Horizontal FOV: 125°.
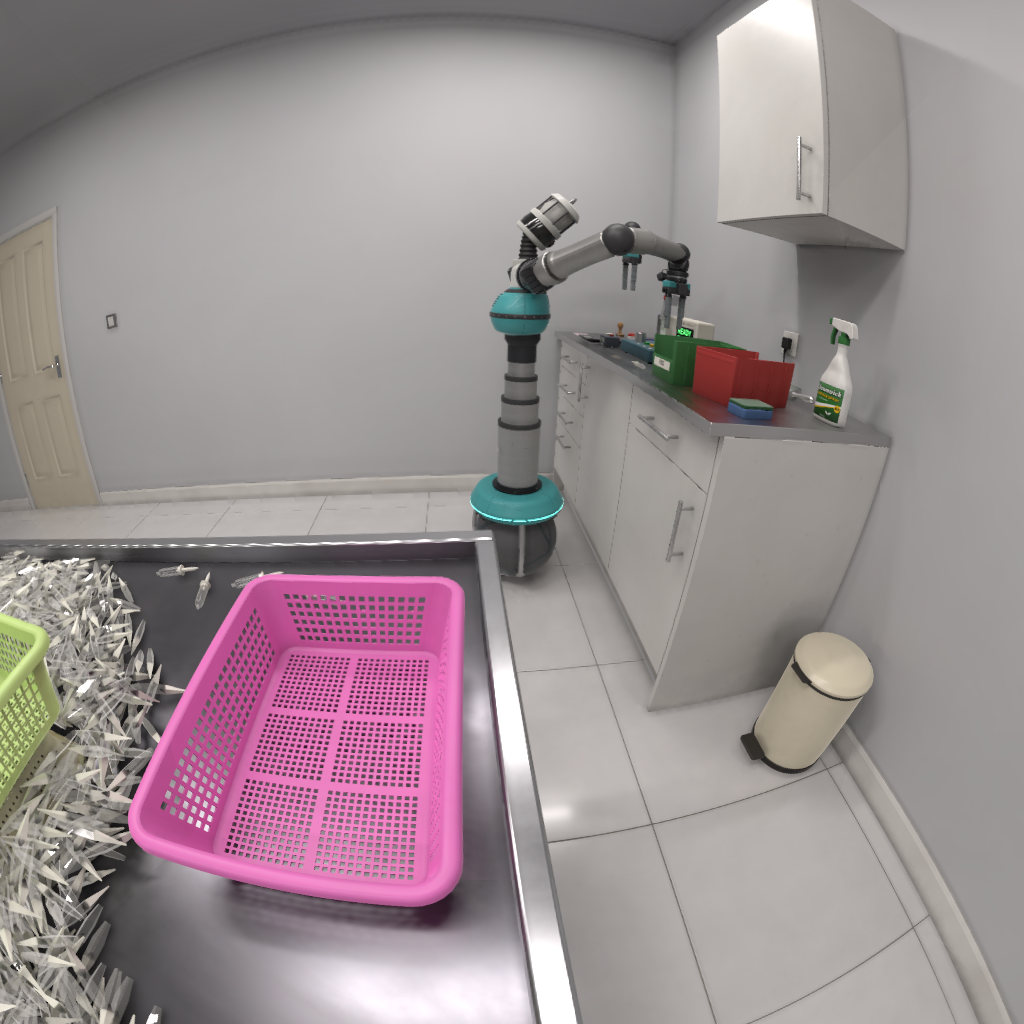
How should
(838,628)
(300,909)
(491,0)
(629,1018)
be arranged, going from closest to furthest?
(300,909)
(629,1018)
(838,628)
(491,0)

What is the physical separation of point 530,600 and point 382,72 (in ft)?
8.644

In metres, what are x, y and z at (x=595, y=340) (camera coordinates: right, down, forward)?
(0.359, -0.738, 1.905)

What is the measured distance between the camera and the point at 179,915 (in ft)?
0.683

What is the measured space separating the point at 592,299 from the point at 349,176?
1.404 metres

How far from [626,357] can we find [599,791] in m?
1.407

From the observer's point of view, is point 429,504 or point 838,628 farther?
point 429,504

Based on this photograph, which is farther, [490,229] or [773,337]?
[490,229]

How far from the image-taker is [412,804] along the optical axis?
1.147ft

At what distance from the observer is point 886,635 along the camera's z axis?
979 mm

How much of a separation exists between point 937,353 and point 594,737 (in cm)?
140.0

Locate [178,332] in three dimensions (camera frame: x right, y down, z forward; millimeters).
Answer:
(-1843, -992, 2004)

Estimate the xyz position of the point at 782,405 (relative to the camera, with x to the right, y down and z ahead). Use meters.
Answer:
(0.711, -0.280, 1.072)

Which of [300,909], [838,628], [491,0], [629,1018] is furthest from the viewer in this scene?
[491,0]

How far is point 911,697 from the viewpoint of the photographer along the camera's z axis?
854 mm

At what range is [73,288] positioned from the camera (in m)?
1.706

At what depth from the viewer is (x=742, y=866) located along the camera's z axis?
834mm

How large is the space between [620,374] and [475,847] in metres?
1.343

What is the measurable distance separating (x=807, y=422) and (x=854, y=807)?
1.111m

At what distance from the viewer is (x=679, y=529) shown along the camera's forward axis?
1137mm

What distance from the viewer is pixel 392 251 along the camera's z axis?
79.35 inches

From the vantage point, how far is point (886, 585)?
99.4cm

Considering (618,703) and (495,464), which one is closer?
(618,703)
